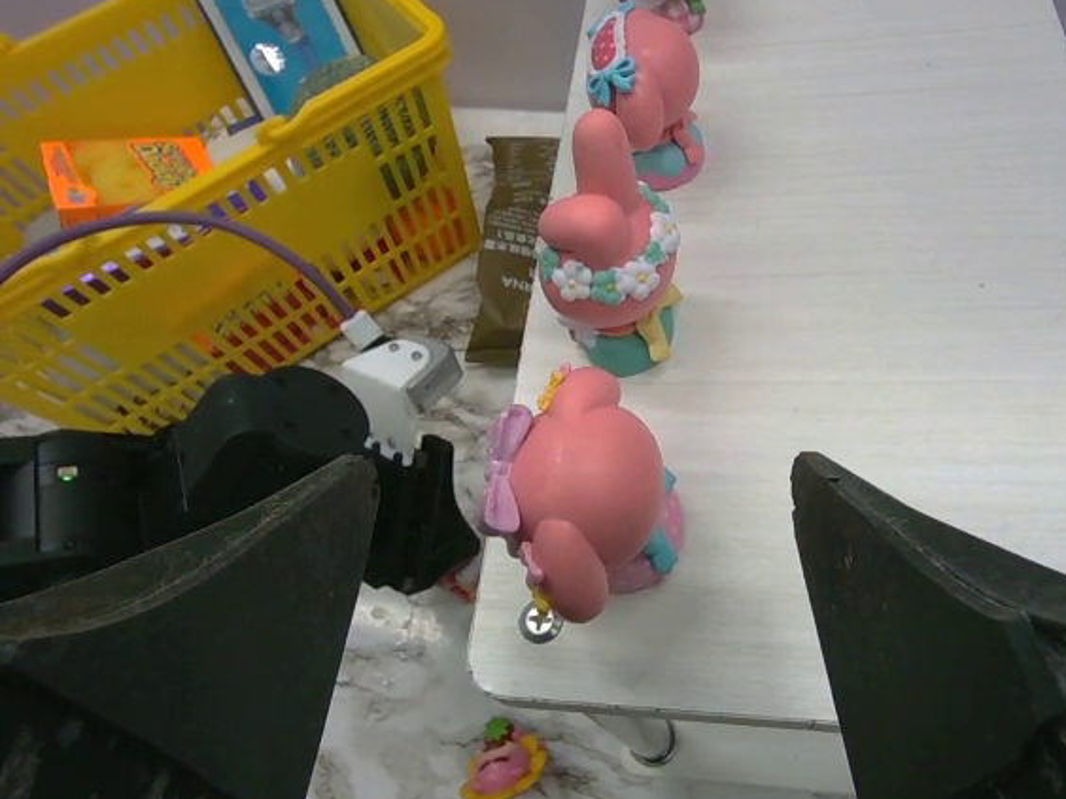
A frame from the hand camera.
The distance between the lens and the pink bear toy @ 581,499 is 160 millimetres.
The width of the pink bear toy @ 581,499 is 40 millimetres.
